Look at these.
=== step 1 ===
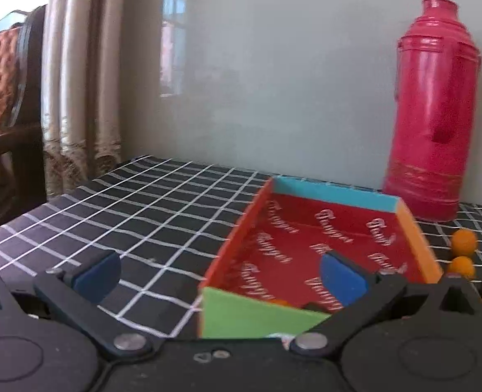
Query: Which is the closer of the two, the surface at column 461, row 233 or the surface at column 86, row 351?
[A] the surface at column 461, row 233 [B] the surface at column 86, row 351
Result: [B] the surface at column 86, row 351
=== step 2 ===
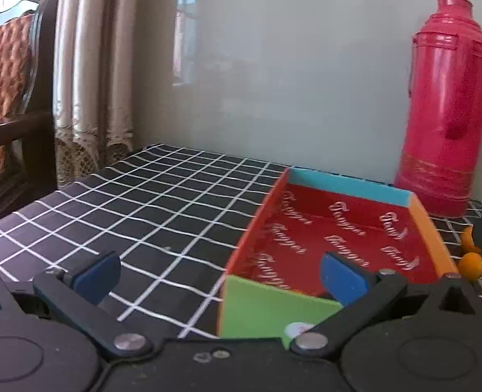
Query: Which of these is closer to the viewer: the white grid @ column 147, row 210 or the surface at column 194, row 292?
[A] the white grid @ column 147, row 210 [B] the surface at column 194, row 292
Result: [B] the surface at column 194, row 292
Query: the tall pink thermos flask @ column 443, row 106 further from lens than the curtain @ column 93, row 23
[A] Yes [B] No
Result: [B] No
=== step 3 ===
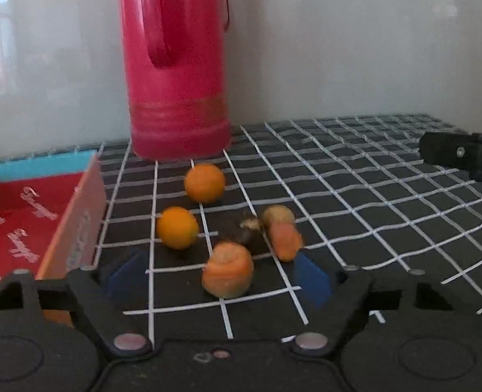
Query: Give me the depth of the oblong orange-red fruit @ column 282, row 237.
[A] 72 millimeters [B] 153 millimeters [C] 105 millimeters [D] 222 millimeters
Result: [D] 222 millimeters
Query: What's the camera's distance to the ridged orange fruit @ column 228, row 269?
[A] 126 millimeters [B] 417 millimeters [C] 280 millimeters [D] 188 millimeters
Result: [D] 188 millimeters
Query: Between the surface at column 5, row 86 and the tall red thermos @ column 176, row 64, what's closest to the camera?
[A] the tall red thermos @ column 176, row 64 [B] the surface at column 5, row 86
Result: [A] the tall red thermos @ column 176, row 64
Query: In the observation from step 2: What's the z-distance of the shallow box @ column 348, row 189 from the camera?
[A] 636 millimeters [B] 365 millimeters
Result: [B] 365 millimeters
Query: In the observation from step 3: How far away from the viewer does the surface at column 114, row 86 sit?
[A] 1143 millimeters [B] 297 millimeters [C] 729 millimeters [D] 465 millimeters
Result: [D] 465 millimeters
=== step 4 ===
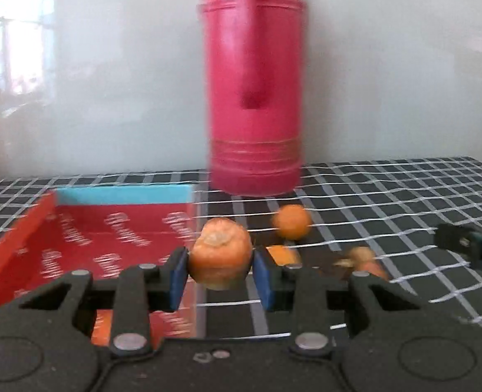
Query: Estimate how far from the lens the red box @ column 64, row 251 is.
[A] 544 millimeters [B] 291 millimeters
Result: [B] 291 millimeters
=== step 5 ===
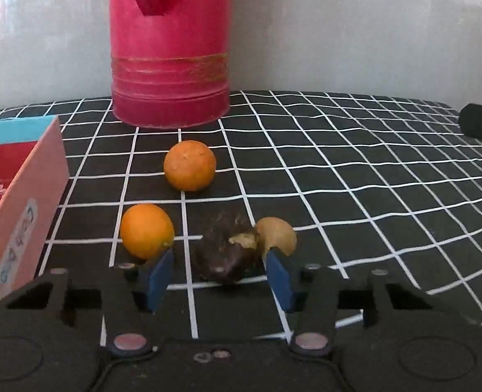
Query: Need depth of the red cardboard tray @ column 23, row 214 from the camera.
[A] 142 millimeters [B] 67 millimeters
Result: [A] 142 millimeters
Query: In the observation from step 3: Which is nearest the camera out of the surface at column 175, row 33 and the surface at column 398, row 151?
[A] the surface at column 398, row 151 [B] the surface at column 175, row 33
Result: [B] the surface at column 175, row 33
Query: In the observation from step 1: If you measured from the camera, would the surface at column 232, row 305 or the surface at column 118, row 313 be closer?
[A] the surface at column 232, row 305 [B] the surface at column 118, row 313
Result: [A] the surface at column 232, row 305
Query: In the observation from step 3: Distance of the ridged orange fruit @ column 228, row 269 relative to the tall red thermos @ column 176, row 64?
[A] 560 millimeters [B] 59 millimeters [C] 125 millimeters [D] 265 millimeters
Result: [D] 265 millimeters
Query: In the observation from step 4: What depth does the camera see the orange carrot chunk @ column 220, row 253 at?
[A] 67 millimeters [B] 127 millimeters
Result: [B] 127 millimeters
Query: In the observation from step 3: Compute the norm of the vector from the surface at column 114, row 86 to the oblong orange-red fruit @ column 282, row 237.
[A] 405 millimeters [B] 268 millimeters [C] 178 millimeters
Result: [A] 405 millimeters
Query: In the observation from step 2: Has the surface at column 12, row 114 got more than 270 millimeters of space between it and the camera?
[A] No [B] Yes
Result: [B] Yes
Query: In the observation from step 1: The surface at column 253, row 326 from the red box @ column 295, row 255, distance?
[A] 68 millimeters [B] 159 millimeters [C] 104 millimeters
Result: [B] 159 millimeters
